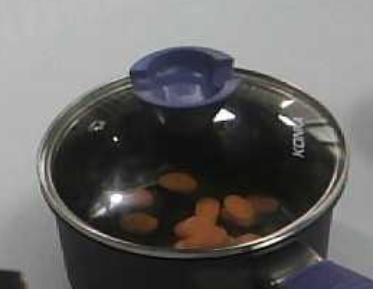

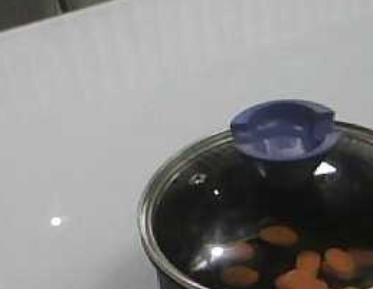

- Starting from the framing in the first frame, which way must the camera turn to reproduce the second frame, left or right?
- left
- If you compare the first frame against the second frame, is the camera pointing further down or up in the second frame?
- up
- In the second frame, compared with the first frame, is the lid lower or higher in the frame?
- lower
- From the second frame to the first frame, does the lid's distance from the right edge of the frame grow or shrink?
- grow
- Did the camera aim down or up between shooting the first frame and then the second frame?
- up
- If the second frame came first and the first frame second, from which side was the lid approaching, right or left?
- right
